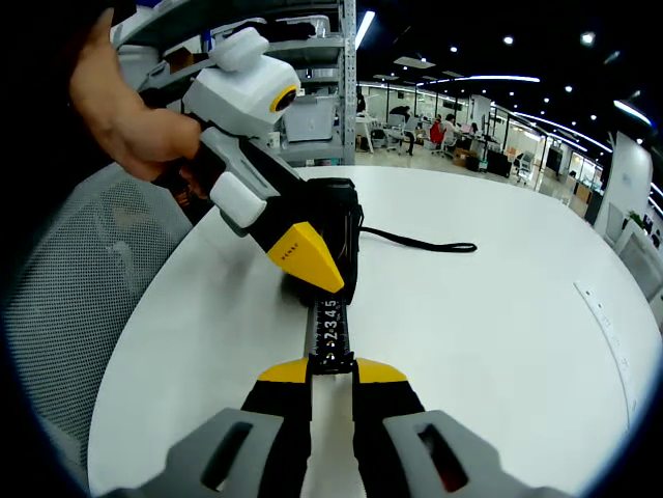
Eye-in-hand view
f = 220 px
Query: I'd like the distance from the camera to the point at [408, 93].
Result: around 450.3 cm
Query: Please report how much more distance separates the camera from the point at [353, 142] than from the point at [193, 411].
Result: around 79.9 cm
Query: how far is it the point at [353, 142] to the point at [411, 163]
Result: around 304.4 cm
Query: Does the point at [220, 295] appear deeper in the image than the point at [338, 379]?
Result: yes
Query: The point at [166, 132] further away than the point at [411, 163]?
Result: no
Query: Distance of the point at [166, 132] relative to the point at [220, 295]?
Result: around 14.9 cm
